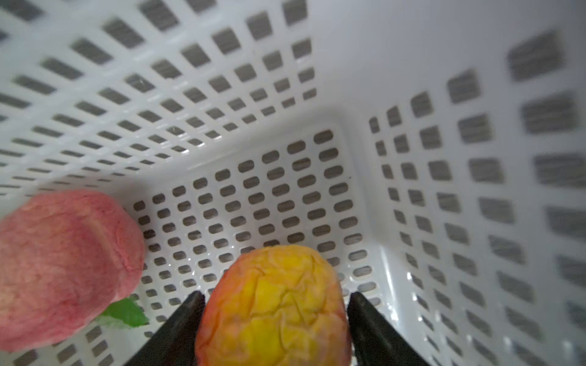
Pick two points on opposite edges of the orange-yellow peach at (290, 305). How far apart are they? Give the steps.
Physical size ≈ 5.4 cm
Opposite edges: (206, 305), (344, 305)
Apparent size = 344 − 206 = 138 px
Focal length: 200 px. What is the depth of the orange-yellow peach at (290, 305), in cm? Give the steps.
Distance from the camera = focal length × physical size / apparent size = 200 × 5.4 / 138 = 7.8 cm
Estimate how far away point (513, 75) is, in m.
0.047
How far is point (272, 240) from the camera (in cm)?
12.7
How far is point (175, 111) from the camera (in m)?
0.080
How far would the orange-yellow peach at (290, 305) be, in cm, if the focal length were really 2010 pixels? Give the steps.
Distance from the camera = focal length × physical size / apparent size = 2010 × 5.4 / 138 = 78.7 cm
